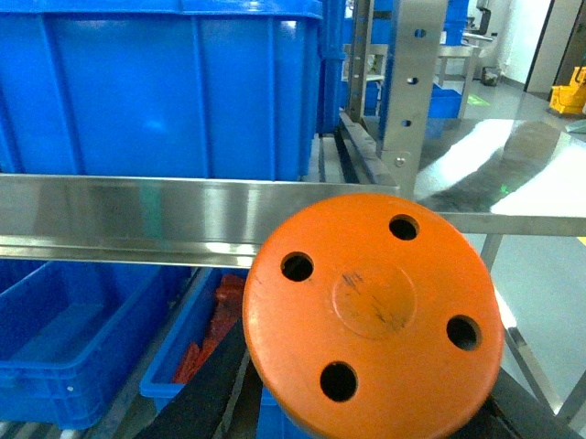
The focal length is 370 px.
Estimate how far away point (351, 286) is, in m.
0.065
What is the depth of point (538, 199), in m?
0.659
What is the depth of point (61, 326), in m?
0.971
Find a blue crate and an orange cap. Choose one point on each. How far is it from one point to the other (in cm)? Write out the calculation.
Blue crate: at (78, 322), depth ≈ 98.8 cm
Orange cap: at (373, 328), depth ≈ 6.4 cm
Gap in the image plane ≈ 65.7 cm
Depth gap = 98.8 − 6.4 = 92.4 cm
Total distance = √(gap in the image plane² + depth gap²) = √(65.7² + 92.4²) = 113.4 cm
